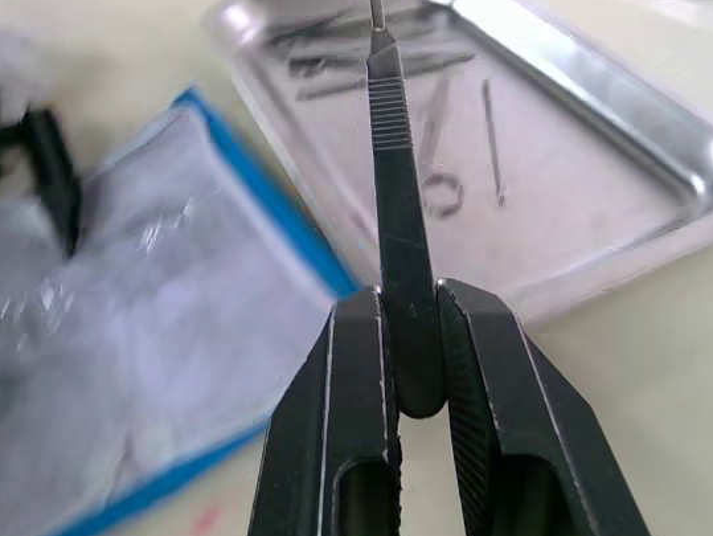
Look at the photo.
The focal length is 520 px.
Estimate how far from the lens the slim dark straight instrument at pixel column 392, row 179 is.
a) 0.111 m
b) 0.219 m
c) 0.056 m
a)
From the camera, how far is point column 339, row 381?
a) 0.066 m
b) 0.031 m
a)
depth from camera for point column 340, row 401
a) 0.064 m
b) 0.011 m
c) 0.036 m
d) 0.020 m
a)
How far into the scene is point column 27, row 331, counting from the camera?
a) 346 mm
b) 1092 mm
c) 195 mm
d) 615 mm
c)
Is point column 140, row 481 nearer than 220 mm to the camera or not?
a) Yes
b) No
a)
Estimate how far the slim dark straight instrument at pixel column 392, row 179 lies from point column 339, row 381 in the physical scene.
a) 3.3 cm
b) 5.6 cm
b)
